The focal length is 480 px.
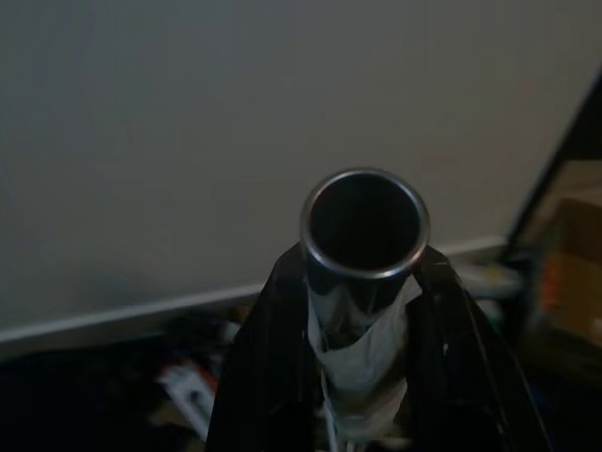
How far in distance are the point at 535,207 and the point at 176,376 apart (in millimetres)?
532

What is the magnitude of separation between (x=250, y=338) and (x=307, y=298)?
0.010 metres

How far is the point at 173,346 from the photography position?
57.5 cm

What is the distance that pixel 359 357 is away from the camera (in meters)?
0.074

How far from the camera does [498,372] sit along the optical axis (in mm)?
65

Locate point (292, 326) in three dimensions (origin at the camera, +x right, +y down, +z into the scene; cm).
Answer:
(-0.1, 1.4, 6.9)

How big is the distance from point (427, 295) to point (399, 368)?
0.048 feet

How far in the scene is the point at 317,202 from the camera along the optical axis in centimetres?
6.7

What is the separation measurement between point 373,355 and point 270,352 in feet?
0.056

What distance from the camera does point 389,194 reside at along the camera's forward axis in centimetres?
6.8

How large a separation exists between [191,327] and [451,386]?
542mm

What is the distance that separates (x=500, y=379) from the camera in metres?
0.065

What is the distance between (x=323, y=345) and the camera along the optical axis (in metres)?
0.073

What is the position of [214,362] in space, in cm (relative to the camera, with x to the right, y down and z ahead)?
(-10.3, 16.3, 58.4)

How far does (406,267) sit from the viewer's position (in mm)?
62

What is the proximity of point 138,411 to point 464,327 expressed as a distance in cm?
56.2

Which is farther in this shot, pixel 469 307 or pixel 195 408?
pixel 195 408

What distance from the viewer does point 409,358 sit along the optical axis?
77mm

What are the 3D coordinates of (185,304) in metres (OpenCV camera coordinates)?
(-0.136, 0.093, 0.576)
